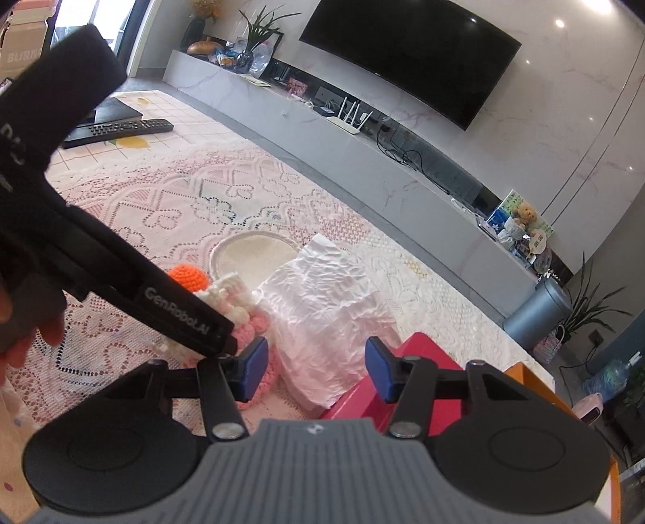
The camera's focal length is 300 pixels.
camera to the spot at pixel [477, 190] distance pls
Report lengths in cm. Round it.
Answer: 161 cm.
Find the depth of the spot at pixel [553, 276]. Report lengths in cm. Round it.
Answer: 142 cm.
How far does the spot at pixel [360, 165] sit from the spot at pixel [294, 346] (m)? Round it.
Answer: 1.55 m.
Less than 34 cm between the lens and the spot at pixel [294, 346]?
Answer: Yes.
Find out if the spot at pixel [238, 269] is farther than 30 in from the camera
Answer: No.
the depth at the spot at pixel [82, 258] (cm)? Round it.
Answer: 8 cm.
